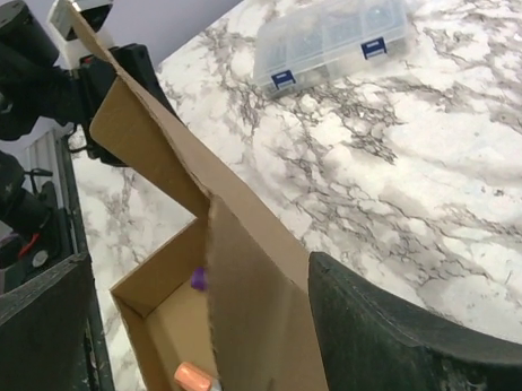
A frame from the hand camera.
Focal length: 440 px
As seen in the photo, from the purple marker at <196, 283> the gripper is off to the right.
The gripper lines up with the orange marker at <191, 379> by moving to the left.
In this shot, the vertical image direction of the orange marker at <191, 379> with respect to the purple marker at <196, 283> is down.
